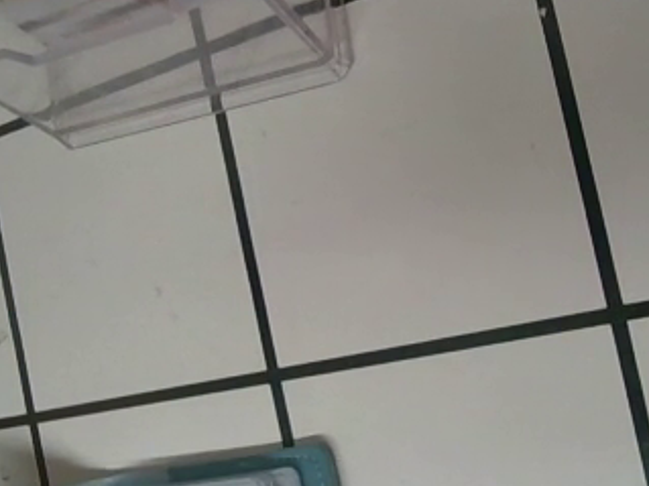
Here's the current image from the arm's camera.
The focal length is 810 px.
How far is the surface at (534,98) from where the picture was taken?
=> Roughly 20.2 centimeters.
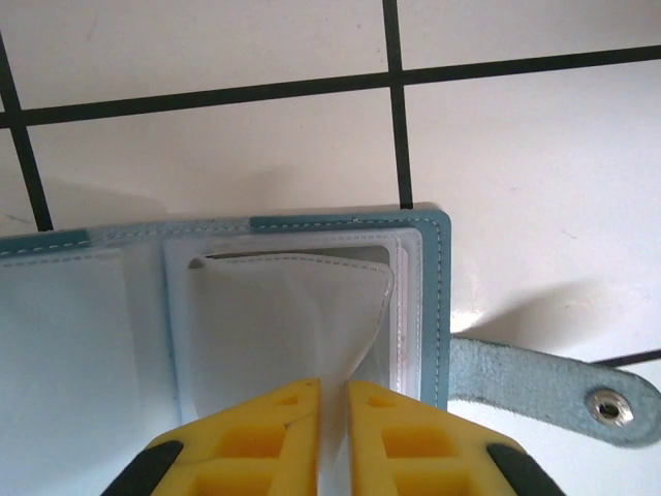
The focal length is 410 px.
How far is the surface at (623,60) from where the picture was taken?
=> Roughly 12.0 centimeters.
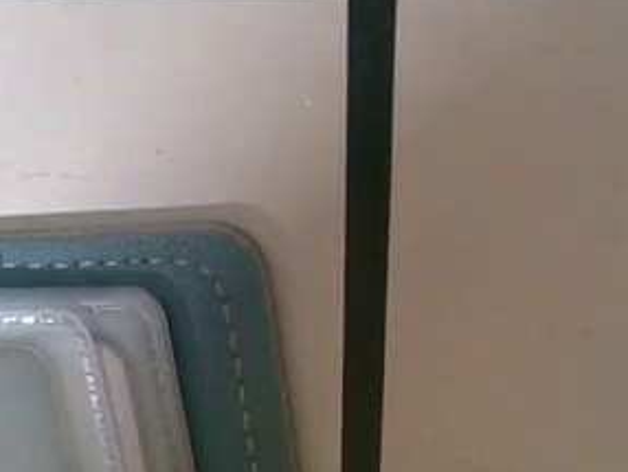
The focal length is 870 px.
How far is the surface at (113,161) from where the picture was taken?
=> Roughly 8.2 centimeters.
